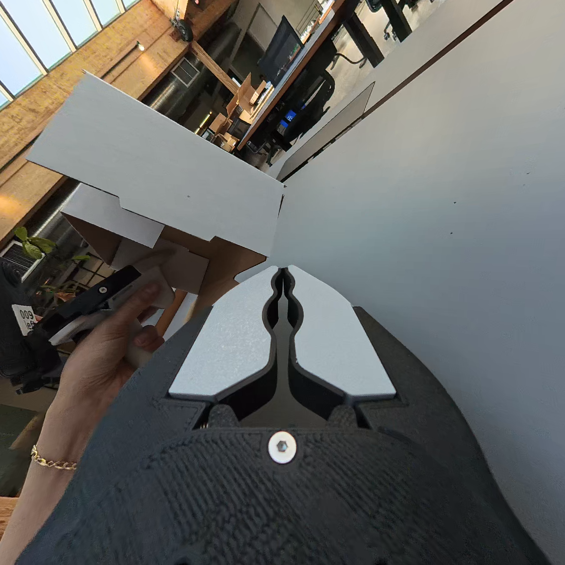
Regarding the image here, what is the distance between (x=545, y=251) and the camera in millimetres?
103

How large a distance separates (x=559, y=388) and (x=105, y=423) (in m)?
0.14

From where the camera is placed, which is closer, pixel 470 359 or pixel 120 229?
pixel 470 359

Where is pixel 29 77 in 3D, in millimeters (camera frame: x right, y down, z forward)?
(-4369, -3535, 4095)

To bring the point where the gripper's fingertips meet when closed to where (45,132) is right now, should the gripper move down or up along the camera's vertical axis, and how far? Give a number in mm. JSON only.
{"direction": "up", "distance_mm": 48}

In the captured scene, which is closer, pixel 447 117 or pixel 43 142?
pixel 43 142

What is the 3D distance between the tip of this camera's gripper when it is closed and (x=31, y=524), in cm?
27.0

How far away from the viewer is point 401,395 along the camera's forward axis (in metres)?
0.06

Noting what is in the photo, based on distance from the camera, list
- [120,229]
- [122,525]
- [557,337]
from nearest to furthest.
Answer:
[122,525] < [557,337] < [120,229]

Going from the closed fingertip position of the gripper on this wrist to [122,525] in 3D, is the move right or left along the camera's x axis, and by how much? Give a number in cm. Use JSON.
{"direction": "left", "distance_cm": 2.7}

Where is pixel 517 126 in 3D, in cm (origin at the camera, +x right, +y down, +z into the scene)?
(14.3, -9.5, 14.5)

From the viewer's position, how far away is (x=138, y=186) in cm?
10.1

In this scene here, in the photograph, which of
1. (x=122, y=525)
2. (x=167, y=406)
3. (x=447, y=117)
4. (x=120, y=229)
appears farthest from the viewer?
(x=447, y=117)

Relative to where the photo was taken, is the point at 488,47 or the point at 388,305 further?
the point at 488,47

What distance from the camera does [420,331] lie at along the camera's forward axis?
0.13 m

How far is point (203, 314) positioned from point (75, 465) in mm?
222

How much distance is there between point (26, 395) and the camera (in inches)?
152.24

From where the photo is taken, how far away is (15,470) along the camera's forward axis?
9.793 feet

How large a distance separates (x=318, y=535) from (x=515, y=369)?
99mm

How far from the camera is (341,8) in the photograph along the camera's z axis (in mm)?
1212

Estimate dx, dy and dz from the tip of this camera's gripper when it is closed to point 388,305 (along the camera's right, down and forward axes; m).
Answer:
(0.066, 0.022, 0.005)

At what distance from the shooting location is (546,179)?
0.385 feet

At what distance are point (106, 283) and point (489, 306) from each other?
29.1 cm

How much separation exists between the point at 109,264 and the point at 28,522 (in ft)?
0.71

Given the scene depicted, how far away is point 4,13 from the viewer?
11.381 ft

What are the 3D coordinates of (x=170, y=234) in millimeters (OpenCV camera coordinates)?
(-129, -56, 272)

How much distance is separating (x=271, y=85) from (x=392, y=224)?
211.49 inches
